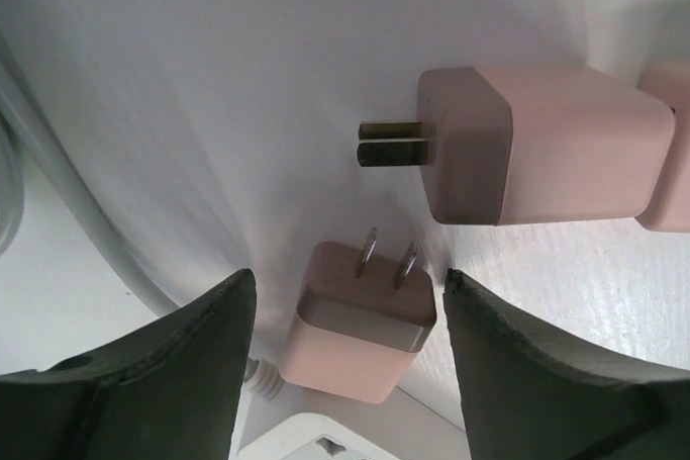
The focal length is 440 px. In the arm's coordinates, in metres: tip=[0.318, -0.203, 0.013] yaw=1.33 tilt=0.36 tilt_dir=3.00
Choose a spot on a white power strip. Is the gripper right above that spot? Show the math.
White power strip: pixel (311, 428)
Going straight down, the gripper lands at: (349, 277)
Error right in the picture ≈ -0.013 m
Error up in the picture ≈ -0.047 m
Picture right, in the arm's axes = (cos(yaw), sin(yaw)) = (cos(1.33), sin(1.33)) = (0.238, 0.971)
Picture up, in the arm's axes = (-sin(yaw), cos(yaw)) = (-0.971, 0.238)
Move = error right * picture right + error up * picture up = -0.013 * (0.238, 0.971) + (-0.047) * (-0.971, 0.238) = (0.043, -0.024) m
Goal = tip + move = (0.318, -0.203) + (0.043, -0.024) = (0.361, -0.227) m
Length of the move = sqrt(0.043^2 + (-0.024)^2) = 0.049 m
Lined up (within 0.02 m)? 0.049 >= 0.02, so no
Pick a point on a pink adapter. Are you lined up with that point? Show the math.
Pink adapter: pixel (365, 313)
Going straight down, the gripper lands at: (349, 277)
Error right in the picture ≈ 0.005 m
Error up in the picture ≈ 0.004 m
Picture right, in the arm's axes = (cos(yaw), sin(yaw)) = (cos(1.33), sin(1.33)) = (0.238, 0.971)
Picture up, in the arm's axes = (-sin(yaw), cos(yaw)) = (-0.971, 0.238)
Move = error right * picture right + error up * picture up = 0.005 * (0.238, 0.971) + 0.004 * (-0.971, 0.238) = (-0.003, 0.006) m
Goal = tip + move = (0.318, -0.203) + (-0.003, 0.006) = (0.315, -0.197) m
Length of the move = sqrt((-0.003)^2 + 0.006^2) = 0.007 m
Lined up (within 0.02 m)? 0.007 < 0.02, so yes
